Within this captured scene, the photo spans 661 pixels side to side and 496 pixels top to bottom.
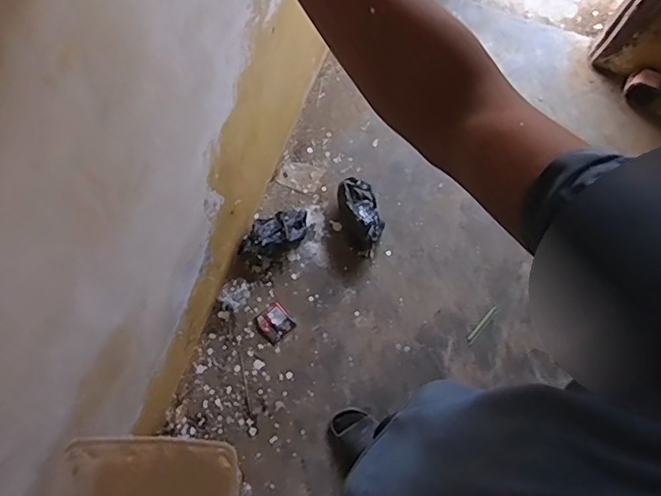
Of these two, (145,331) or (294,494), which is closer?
(145,331)

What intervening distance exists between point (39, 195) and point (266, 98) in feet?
2.286

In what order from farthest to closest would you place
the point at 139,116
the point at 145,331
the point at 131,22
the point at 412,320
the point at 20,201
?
the point at 412,320 > the point at 145,331 > the point at 139,116 > the point at 131,22 > the point at 20,201

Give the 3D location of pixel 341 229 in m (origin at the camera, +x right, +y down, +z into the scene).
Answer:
(0.033, -0.054, 1.508)

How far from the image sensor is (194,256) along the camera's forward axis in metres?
1.159

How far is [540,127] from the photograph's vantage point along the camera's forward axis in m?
0.344

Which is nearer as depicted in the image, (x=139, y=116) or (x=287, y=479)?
(x=139, y=116)

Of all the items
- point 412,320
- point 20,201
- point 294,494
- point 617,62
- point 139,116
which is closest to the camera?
point 20,201

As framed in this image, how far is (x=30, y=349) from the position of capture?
2.124ft

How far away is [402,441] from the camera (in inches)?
21.16

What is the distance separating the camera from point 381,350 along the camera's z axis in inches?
56.44

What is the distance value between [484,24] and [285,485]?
1489mm

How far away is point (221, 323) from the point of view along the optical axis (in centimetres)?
143.6

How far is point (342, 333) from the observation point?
1443 millimetres

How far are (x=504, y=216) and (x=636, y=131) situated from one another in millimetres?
1529

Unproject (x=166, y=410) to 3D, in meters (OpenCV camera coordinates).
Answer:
(-0.423, 0.419, 1.341)

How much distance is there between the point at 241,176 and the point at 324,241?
34.0 cm

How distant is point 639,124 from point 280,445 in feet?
4.670

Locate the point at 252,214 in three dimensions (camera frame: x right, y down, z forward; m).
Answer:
(-0.222, -0.095, 1.483)

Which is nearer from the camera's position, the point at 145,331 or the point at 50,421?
the point at 50,421

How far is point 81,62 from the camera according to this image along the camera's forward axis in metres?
0.568

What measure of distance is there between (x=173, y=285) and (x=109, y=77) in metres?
0.541

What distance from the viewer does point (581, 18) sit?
1.788 meters
